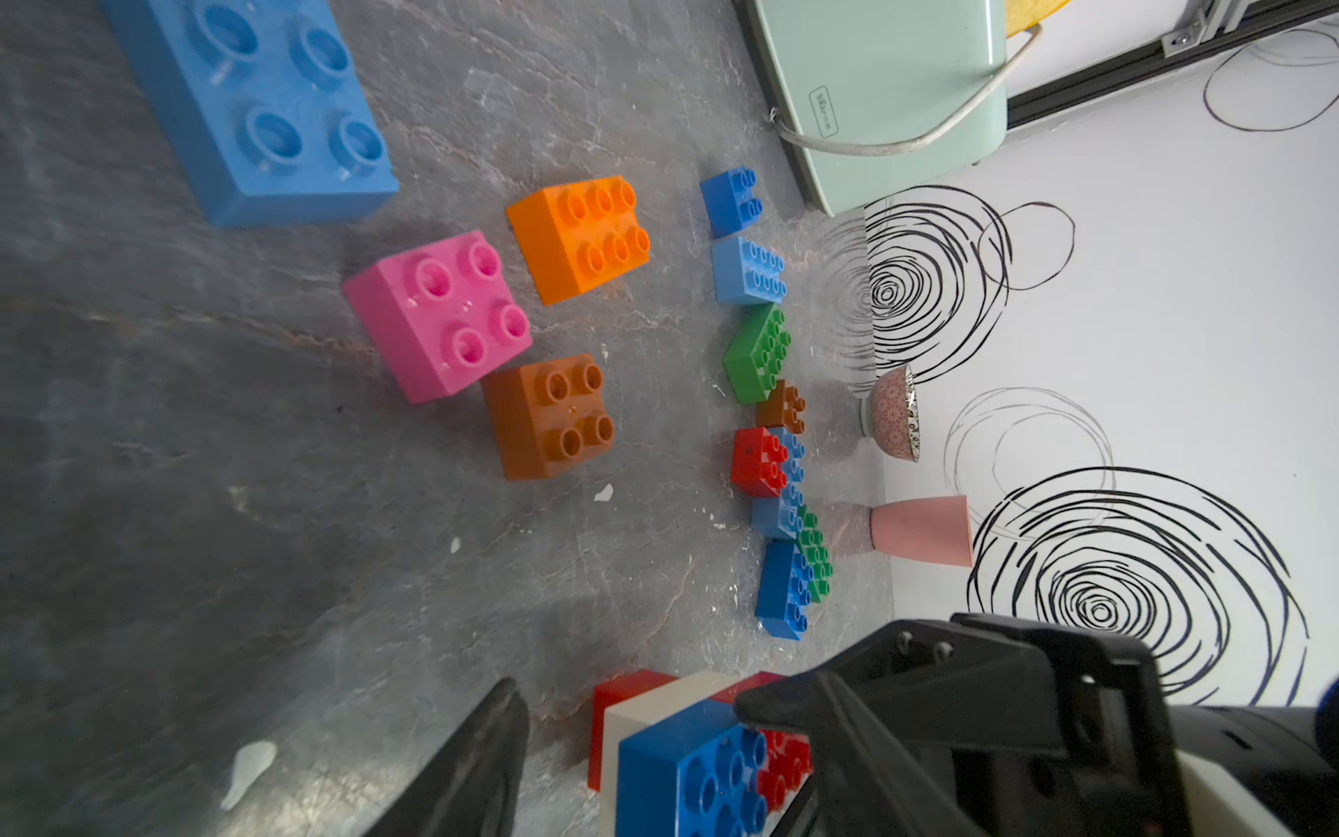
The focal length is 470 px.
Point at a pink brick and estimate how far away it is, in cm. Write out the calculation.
Location: (439, 312)
Edge pixels: (379, 350), (503, 276)
Size in the image = sqrt((503 - 379)^2 + (350 - 276)^2) = 144 px
Physical size ≈ 3.6 cm
Distance from the camera = focal length * physical size / size in the image = 470 * 3.6 / 144 = 11.8 cm
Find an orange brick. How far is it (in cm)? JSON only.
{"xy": [583, 239], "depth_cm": 16.0}
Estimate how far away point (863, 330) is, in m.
0.68
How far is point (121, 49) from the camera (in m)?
0.09
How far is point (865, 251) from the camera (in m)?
0.77
